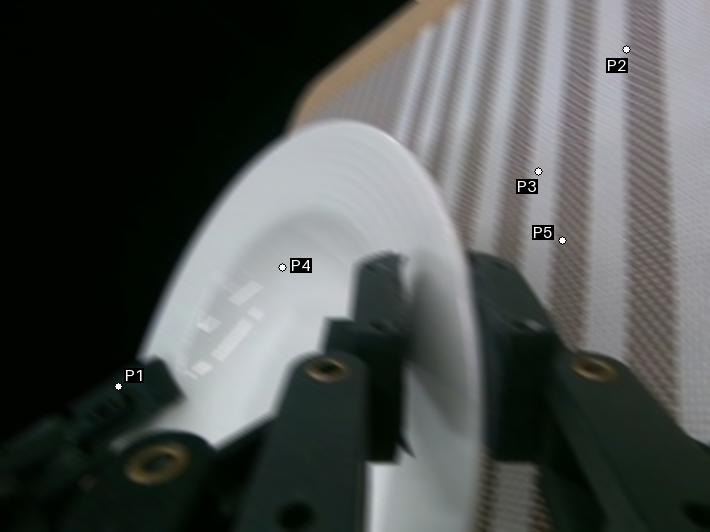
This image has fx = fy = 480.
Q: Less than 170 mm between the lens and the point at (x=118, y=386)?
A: No.
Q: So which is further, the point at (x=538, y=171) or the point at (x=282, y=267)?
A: The point at (x=282, y=267).
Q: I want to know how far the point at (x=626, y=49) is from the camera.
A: 153 mm.
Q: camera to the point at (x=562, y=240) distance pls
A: 140 mm.
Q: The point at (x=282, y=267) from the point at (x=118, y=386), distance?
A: 92 mm.
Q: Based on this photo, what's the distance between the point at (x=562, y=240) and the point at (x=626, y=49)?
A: 71 mm.
